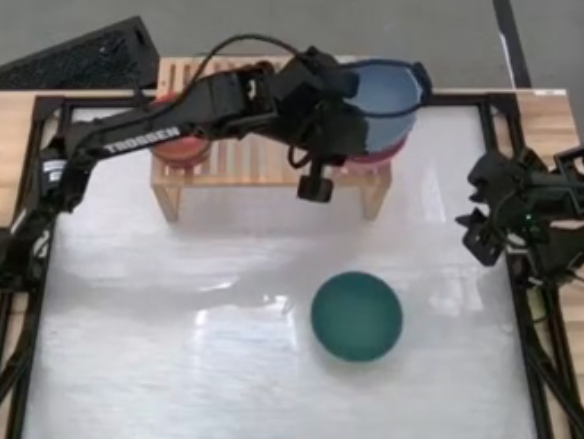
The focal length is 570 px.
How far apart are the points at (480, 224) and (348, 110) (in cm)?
23.4
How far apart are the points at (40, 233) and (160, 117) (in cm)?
31.1
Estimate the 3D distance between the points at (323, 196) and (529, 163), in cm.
29.4
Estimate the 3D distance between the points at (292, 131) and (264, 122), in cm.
6.5
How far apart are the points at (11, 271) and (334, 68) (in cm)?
60.5
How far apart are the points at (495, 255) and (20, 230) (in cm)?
66.5
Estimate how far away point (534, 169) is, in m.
0.794
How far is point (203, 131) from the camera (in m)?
0.672
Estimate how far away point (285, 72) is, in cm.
66.4
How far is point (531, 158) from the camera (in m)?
0.794
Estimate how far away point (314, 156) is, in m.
0.786
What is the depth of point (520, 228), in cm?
76.7
